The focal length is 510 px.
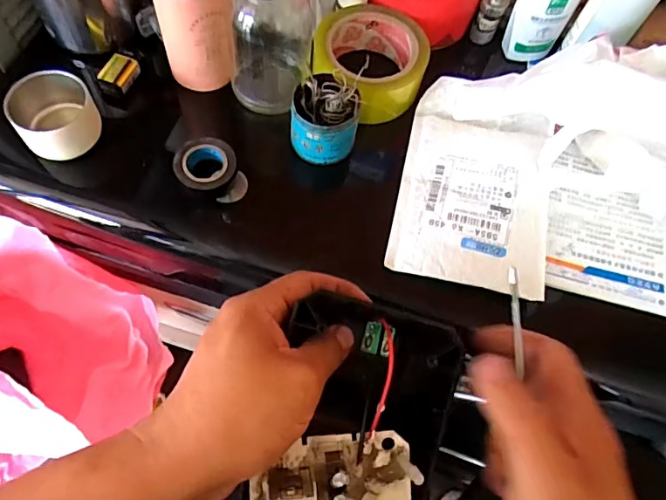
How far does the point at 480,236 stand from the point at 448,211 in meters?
0.04

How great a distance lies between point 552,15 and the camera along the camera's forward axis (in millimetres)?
492

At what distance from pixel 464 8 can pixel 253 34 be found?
22.5cm

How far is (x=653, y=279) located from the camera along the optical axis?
1.438ft

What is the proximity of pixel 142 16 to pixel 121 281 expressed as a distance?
26.5 centimetres

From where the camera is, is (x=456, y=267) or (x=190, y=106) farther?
(x=190, y=106)

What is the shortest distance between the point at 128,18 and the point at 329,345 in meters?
0.40

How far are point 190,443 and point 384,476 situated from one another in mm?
106

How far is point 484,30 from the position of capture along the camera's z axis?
539 millimetres

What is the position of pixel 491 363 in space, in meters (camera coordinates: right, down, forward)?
(0.077, 0.055, 0.250)

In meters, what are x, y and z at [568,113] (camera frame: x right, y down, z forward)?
(0.192, -0.111, 0.429)

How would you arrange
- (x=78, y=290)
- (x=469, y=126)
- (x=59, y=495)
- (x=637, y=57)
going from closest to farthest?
1. (x=59, y=495)
2. (x=637, y=57)
3. (x=469, y=126)
4. (x=78, y=290)

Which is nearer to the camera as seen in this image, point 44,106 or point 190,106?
point 44,106

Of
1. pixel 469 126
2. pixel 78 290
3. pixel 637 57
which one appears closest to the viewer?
pixel 637 57

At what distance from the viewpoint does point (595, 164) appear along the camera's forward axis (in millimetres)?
480

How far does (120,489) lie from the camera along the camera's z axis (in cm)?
20.0

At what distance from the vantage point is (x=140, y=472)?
20.3 centimetres

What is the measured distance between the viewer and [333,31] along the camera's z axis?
47.9cm

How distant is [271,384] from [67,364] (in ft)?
2.21

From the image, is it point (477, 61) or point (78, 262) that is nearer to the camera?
point (78, 262)

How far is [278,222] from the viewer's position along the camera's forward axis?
0.54 metres

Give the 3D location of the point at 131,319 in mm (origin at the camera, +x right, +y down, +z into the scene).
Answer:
(-214, 74, 531)

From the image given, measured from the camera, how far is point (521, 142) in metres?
0.48
